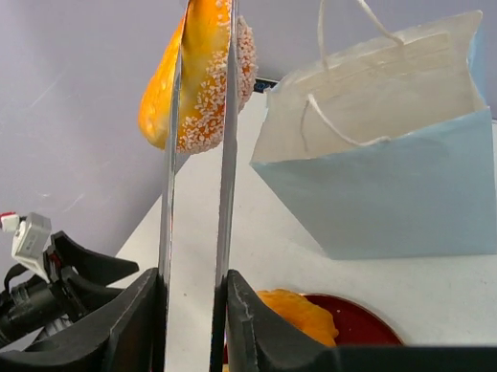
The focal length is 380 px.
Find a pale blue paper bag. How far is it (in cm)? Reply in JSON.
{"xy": [414, 193], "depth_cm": 36.5}
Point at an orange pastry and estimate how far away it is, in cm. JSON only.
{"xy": [207, 23], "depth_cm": 13.7}
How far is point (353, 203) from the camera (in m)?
0.41
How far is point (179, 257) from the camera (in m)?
0.78
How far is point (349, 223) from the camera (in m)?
0.46
